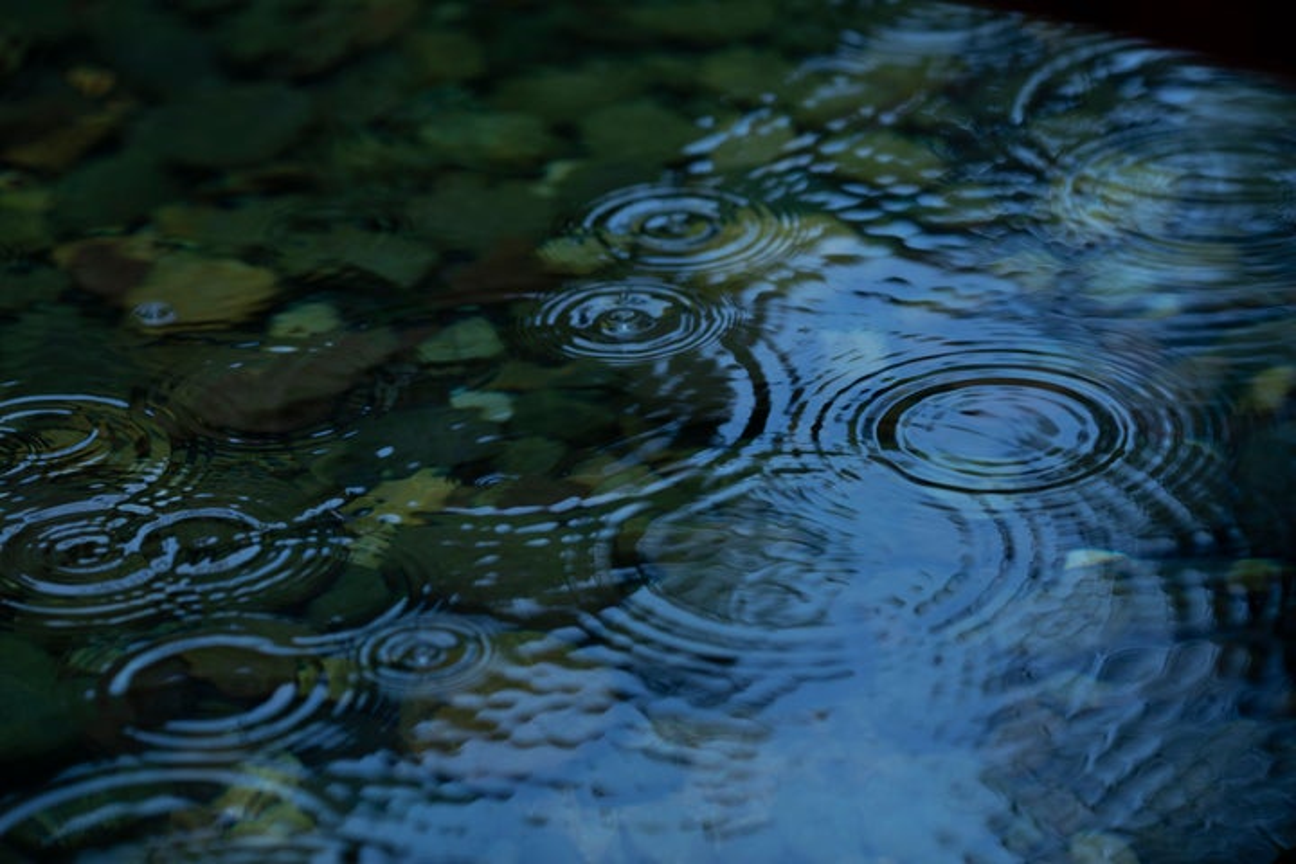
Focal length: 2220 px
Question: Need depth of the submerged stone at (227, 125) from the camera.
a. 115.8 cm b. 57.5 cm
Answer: a. 115.8 cm

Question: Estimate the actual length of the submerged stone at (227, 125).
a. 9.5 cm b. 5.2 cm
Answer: a. 9.5 cm

